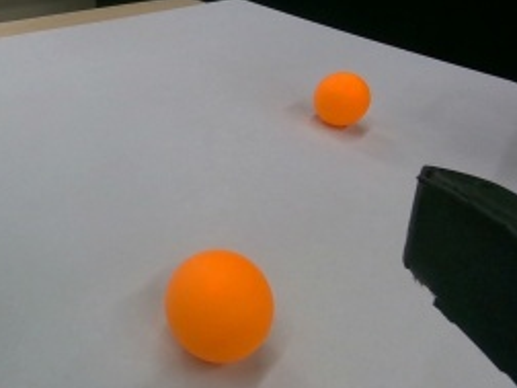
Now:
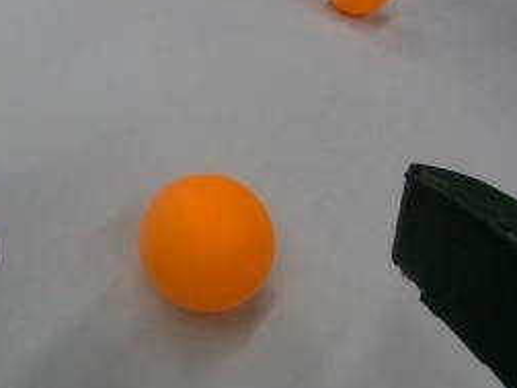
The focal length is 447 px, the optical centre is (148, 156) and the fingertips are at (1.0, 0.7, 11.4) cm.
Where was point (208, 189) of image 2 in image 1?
[220, 260]
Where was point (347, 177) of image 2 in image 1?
[337, 258]
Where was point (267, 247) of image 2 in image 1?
[268, 310]
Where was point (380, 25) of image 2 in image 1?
[360, 134]
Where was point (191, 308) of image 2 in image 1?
[207, 359]
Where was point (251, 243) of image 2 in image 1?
[256, 303]
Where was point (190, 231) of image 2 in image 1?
[207, 291]
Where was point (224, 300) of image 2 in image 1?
[235, 352]
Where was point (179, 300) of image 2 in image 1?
[197, 351]
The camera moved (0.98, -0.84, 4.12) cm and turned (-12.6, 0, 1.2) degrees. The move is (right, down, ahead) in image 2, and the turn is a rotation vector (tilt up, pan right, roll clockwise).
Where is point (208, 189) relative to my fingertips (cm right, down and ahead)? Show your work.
Match in image 1: (220, 260)
Lens distortion: small
With the camera's turn undone = (220, 260) rotated by (12.6, 0, -1.2) degrees = (219, 158)
Disparity in y = 158 - 189 = -31 px
Pixels from centre = 158 - 156 = 2 px
Depth = (focal length * move down - pixels from centre * move ahead) / disparity = (447 * (-0.84) - 2 * 4.12) / (-31) = (-375.48 - 8.24) / (-31) = -383.72 / (-31) = 12.4 cm
Right of the camera = (x - centre x) * depth / focal length = (208 - 148) * 12.4 / 447 = 1.7 cm
Down from the camera = (y - centre y) * depth / focal length = (189 - 156) * 12.4 / 447 = 0.9 cm
Offset = (right, down, depth) - fingertips = (1.7, 0.9, 12.4) - (1.0, 0.7, 11.4) = (0.7, 0.2, 1.0) cm
Between the fingers? maybe
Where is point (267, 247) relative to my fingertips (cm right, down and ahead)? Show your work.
Match in image 1: (268, 310)
Lens distortion: small
With the camera's turn undone = (268, 310) rotated by (12.6, 0, -1.2) degrees = (264, 204)
Disparity in y = 204 - 247 = -43 px
Pixels from centre = 204 - 156 = 48 px
Depth = (focal length * move down - pixels from centre * move ahead) / disparity = (447 * (-0.84) - 48 * 4.12) / (-43) = (-375.48 - 197.76) / (-43) = -573.24 / (-43) = 13.3 cm
Right of the camera = (x - centre x) * depth / focal length = (267 - 148) * 13.3 / 447 = 3.5 cm
Down from the camera = (y - centre y) * depth / focal length = (247 - 156) * 13.3 / 447 = 2.7 cm
Offset = (right, down, depth) - fingertips = (3.5, 2.7, 13.3) - (1.0, 0.7, 11.4) = (2.5, 2.0, 1.9) cm
Between the fingers? no
